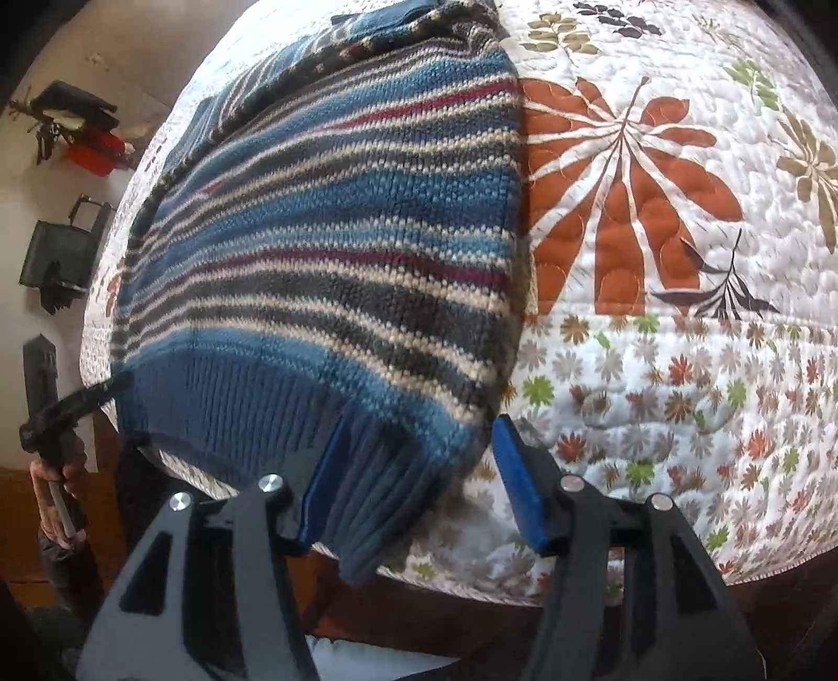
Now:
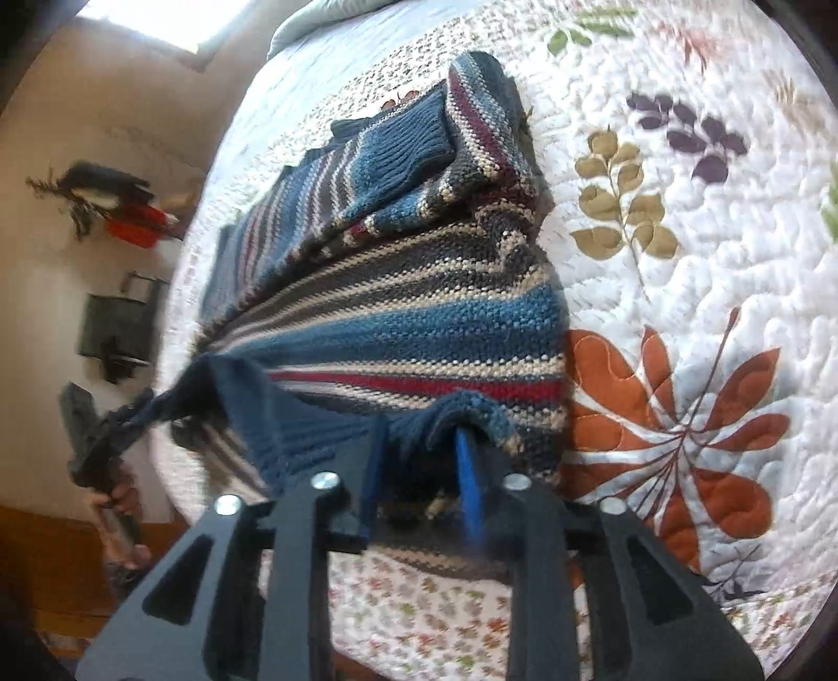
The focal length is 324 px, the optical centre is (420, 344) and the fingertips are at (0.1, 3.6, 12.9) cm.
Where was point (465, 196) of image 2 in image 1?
[446, 19]
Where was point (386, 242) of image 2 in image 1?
[375, 55]
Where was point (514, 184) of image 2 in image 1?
[483, 13]
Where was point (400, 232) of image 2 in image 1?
[391, 43]
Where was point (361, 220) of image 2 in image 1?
[358, 40]
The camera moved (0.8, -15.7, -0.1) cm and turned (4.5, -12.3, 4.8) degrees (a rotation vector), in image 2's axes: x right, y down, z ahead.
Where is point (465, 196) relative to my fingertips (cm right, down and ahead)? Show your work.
Same point in image 1: (446, 19)
Lens distortion: too large to triangulate
Depth by eye ≈ 16.2 cm
Right of the camera ≈ 2.4 cm
Down from the camera ≈ -8.1 cm
Offset = (right, down, depth) - fingertips = (2.4, -8.1, 16.2) - (0.1, 3.6, 12.9) = (2.3, -11.7, 3.3) cm
Between the fingers? no
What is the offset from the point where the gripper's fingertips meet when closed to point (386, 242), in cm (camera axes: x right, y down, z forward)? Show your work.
Same point in image 1: (375, 55)
Lens distortion: too large to triangulate
Depth by eye ≈ 21.6 cm
Right of the camera ≈ -2.4 cm
Down from the camera ≈ -7.1 cm
Offset = (right, down, depth) - fingertips = (-2.4, -7.1, 21.6) - (0.1, 3.6, 12.9) = (-2.5, -10.7, 8.7) cm
Between the fingers? no
